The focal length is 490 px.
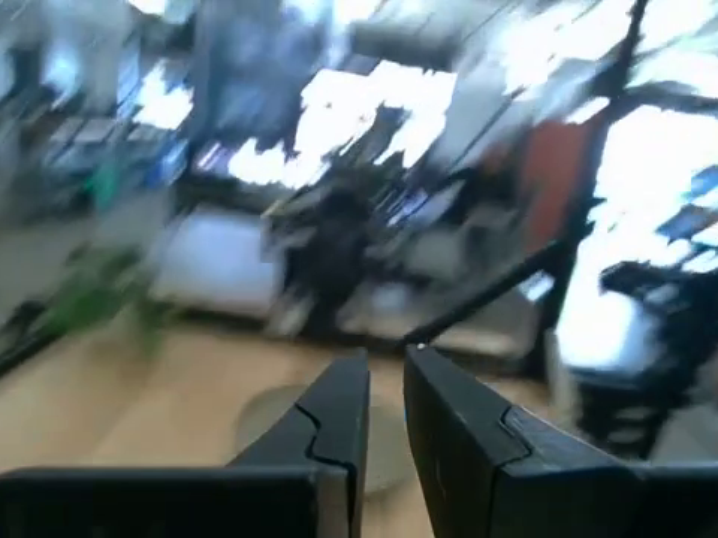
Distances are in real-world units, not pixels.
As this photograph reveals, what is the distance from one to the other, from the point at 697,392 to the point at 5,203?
3974 millimetres

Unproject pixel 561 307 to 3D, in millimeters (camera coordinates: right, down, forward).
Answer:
(313, 59, 765)

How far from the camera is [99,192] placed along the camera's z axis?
349.6 cm

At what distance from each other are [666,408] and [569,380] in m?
0.189

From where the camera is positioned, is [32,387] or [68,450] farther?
[32,387]

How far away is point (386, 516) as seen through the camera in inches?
17.42

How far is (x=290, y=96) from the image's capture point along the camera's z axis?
4.747 ft

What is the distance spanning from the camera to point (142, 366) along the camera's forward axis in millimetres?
611

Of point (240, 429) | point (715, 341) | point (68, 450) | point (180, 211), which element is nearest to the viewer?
point (68, 450)

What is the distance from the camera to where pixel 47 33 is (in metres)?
3.271

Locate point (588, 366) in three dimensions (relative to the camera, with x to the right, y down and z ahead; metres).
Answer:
(0.373, 0.160, 0.802)

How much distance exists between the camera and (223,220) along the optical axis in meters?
1.207

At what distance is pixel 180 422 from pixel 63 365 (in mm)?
187

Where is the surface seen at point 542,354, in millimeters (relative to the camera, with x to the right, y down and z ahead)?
(294, 139, 793)

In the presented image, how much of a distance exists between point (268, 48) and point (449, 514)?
58.94 inches

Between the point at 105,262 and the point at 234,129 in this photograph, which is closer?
the point at 105,262

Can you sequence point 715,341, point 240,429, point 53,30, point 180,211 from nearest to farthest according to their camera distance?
1. point 240,429
2. point 715,341
3. point 180,211
4. point 53,30

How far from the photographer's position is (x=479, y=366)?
79.6 cm

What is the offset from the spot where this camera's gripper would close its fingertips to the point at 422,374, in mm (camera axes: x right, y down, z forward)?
(7, -1, -20)

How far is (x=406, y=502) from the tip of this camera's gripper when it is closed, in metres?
0.413

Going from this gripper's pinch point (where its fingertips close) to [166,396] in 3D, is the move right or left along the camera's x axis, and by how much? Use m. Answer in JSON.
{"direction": "left", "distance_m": 0.232}

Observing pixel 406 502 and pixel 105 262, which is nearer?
pixel 406 502

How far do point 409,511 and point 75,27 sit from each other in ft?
13.241

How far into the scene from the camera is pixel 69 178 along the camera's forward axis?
11.149 ft

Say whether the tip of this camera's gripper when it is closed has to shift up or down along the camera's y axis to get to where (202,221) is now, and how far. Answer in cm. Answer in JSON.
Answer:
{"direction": "up", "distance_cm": 14.4}

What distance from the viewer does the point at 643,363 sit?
0.810 metres

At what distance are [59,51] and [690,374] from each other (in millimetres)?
4035
